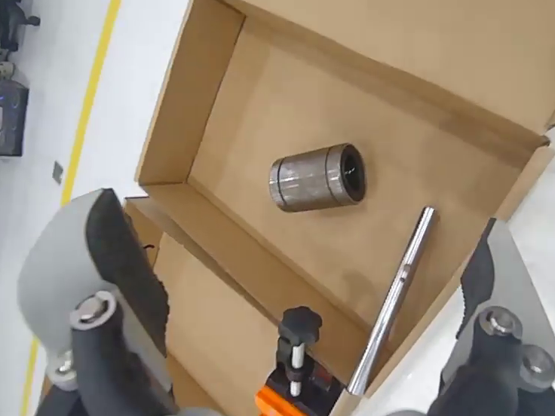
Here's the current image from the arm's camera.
The object referred to as the metal cylinder is roughly 83 mm long.
The depth of the thin steel rod is 277 mm.
A gripper closing on the metal cylinder needs an opening of about 49 mm.
